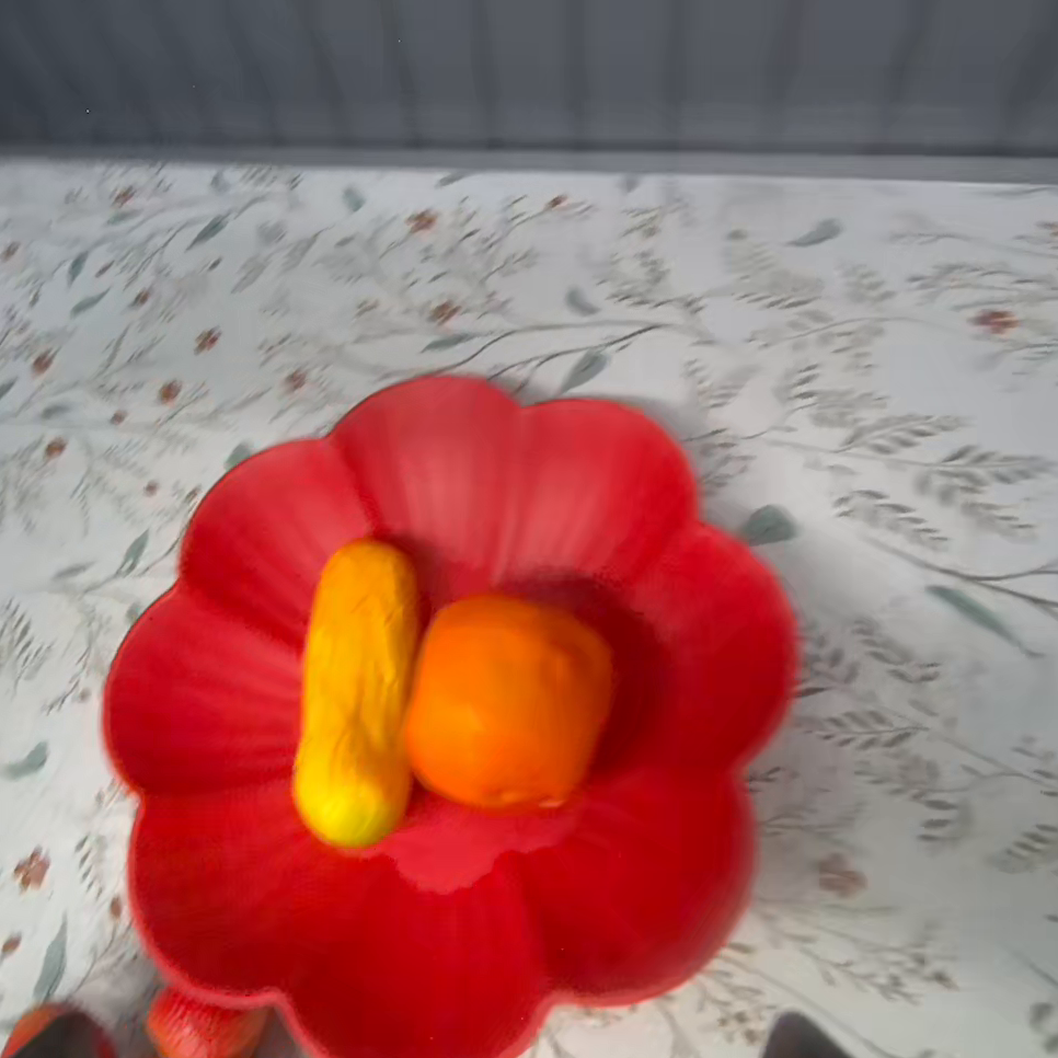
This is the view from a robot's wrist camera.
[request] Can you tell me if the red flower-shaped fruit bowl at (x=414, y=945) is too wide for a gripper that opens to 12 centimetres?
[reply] Yep.
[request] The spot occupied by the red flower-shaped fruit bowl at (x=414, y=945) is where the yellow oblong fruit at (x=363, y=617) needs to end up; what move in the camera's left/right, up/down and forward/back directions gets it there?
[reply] 2.1 centimetres right, 10.9 centimetres down, 3.0 centimetres back.
